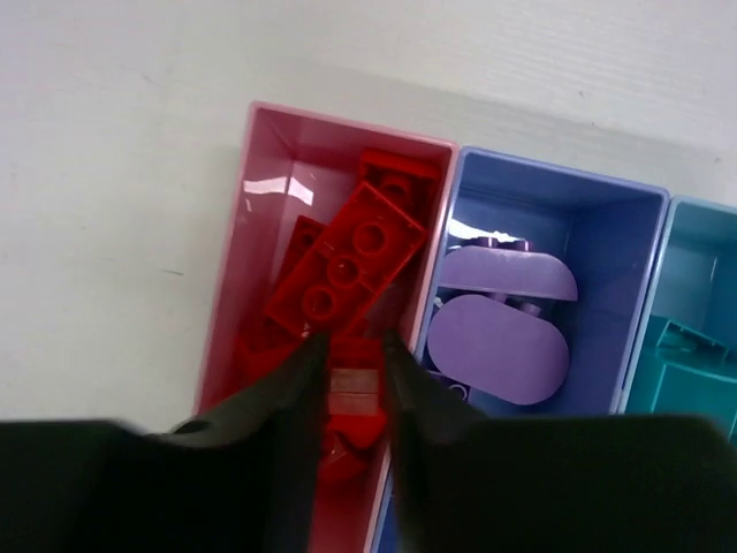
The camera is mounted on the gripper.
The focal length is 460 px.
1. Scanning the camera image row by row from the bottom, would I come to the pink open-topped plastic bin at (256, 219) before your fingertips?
no
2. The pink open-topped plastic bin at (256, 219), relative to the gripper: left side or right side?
left
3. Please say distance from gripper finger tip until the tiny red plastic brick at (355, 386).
2.5 centimetres
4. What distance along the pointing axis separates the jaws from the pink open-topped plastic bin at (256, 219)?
5.5 centimetres
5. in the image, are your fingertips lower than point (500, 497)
no
